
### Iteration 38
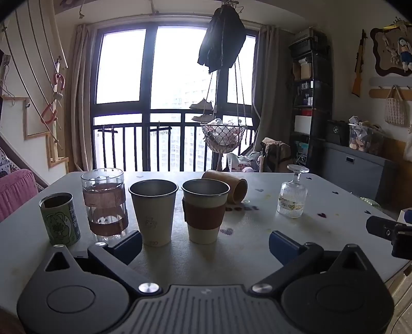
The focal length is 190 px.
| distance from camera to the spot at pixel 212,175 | 53 centimetres |
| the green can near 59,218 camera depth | 25 centimetres |
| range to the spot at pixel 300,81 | 157 centimetres |
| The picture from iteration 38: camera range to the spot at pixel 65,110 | 155 centimetres |
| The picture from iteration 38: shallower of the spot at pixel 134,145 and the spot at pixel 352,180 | the spot at pixel 352,180 |

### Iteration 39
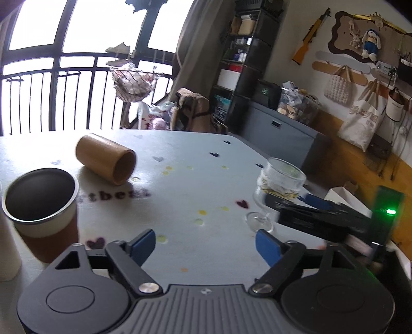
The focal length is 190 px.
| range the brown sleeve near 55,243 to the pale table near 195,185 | 30 centimetres |
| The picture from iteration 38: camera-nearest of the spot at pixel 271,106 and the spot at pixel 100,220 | the spot at pixel 100,220 |
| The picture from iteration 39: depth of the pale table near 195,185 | 40 centimetres |
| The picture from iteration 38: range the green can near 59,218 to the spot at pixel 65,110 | 203 centimetres |
